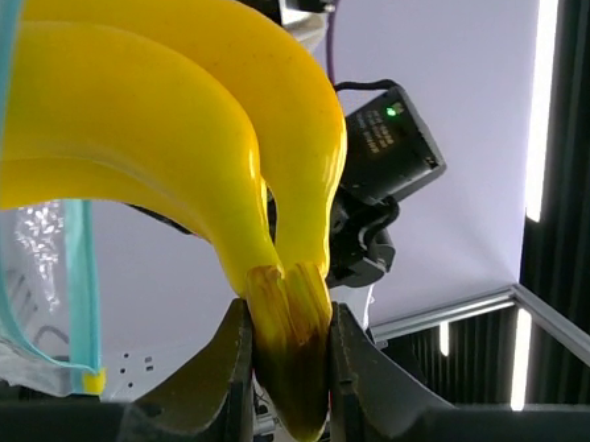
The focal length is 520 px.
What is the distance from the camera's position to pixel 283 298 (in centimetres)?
12.6

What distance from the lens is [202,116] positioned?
0.435 feet

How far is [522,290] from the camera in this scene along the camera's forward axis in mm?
1044

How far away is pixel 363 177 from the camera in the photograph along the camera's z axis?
31.5 cm

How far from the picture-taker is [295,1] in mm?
278

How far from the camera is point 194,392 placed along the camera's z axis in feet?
0.27

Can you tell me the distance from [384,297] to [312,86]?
0.87 metres

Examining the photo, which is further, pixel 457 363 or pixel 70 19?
pixel 457 363

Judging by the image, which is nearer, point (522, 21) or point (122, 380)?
point (122, 380)

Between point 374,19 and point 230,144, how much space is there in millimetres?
739

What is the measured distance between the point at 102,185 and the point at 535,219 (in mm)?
2878

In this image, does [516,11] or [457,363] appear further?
[457,363]

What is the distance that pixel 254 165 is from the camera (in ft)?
0.45

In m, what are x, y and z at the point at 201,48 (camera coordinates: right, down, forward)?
(-0.026, -0.048, 0.146)

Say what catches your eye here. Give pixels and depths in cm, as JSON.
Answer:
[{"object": "bananas", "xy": [147, 126], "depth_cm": 13.3}]

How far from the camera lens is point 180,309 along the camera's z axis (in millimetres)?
929

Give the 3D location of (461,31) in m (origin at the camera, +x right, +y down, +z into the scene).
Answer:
(0.269, -0.307, 0.840)

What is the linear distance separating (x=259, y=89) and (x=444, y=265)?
35.68 inches
